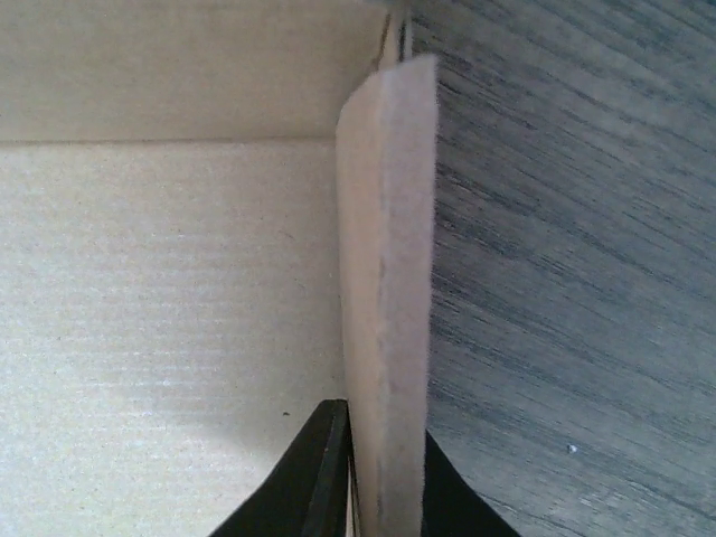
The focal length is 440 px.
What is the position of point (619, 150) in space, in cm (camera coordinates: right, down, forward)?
(5.9, -2.6, 9.7)

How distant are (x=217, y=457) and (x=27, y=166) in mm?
79

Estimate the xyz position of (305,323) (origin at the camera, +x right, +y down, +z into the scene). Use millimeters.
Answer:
(-12, 13, 101)

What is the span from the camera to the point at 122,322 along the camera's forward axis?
100 millimetres

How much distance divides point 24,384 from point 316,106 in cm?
9.4

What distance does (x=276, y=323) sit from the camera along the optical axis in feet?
0.332

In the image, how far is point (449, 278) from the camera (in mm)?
102

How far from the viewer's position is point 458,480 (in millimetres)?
62

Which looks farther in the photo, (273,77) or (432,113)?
(273,77)

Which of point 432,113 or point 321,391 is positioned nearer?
point 432,113

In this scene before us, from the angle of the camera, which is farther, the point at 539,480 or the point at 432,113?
the point at 539,480

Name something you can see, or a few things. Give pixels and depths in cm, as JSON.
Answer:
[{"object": "tray floor", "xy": [169, 314], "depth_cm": 10.0}]

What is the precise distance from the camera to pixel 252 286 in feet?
0.326

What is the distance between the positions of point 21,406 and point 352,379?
0.273 ft

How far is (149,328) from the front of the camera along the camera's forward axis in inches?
3.94

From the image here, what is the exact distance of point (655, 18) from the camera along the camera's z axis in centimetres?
9.2

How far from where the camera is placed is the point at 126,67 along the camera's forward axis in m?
0.083

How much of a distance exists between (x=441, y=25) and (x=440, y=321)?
6.5 centimetres
